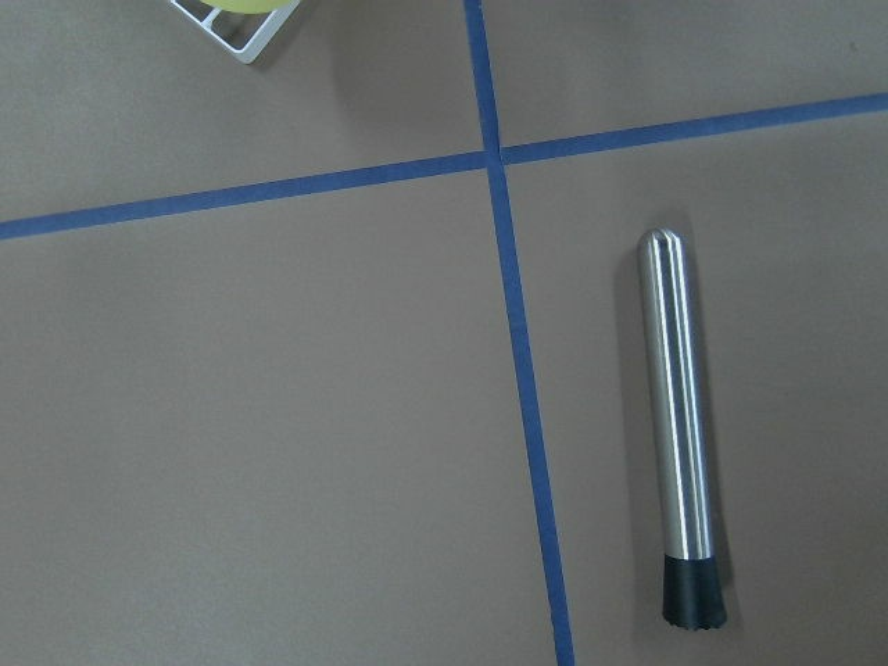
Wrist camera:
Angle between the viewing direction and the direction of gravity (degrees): 1
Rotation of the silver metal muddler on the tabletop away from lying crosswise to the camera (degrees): 86
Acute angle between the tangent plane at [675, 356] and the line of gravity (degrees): 88
